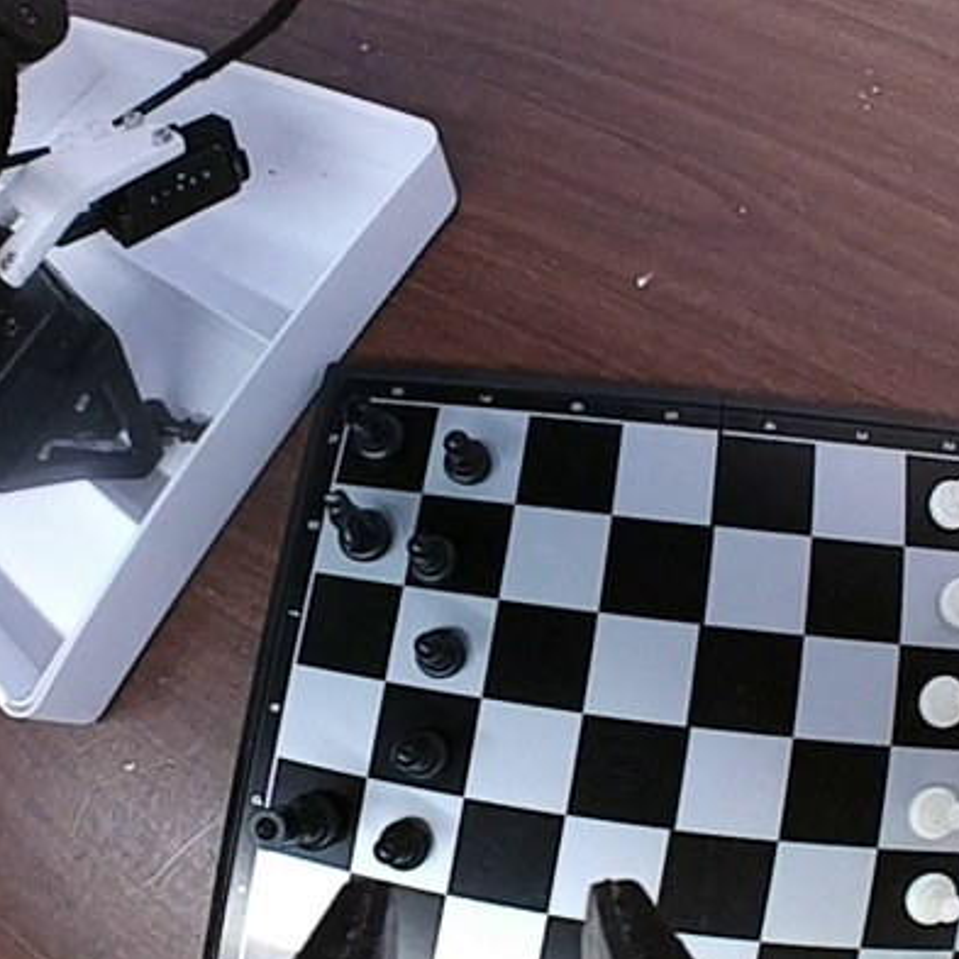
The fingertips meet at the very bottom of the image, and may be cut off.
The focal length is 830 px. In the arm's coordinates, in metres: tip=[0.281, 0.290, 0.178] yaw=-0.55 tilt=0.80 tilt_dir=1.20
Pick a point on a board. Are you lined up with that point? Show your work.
Board: at (694, 589)
Spot straight below the gripper: (585, 842)
Error right in the picture: about 0.038 m
Error up in the picture: about 0.076 m
Picture right, in the arm's axes = (cos(yaw), sin(yaw)) = (cos(-0.55), sin(-0.55)) = (0.853, -0.523)
Picture up, in the arm's axes = (-sin(yaw), cos(yaw)) = (0.523, 0.853)
Move = error right * picture right + error up * picture up = 0.038 * (0.853, -0.523) + 0.076 * (0.523, 0.853) = (0.072, 0.045) m
New position = tip + move = (0.281, 0.290) + (0.072, 0.045) = (0.353, 0.335) m
Distance to move = sqrt(0.072^2 + 0.045^2) = 0.085 m
Lined up (within 0.02 m)? 0.085 >= 0.02, so no
